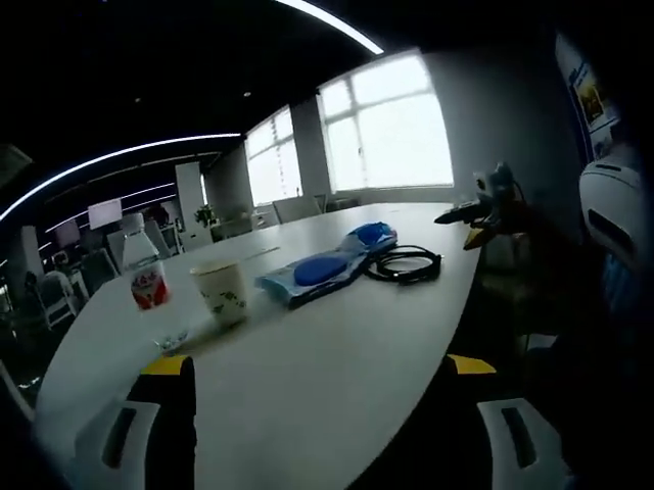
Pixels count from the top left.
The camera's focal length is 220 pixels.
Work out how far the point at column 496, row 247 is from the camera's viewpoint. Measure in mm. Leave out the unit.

1648

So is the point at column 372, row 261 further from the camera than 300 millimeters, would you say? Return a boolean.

true

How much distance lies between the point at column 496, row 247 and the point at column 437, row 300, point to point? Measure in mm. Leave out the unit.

2109

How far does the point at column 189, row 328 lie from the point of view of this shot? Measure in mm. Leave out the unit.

266

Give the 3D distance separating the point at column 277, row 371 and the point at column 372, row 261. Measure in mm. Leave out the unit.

301

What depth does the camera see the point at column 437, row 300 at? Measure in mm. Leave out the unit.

255

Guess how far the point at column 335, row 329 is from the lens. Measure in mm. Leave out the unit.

239

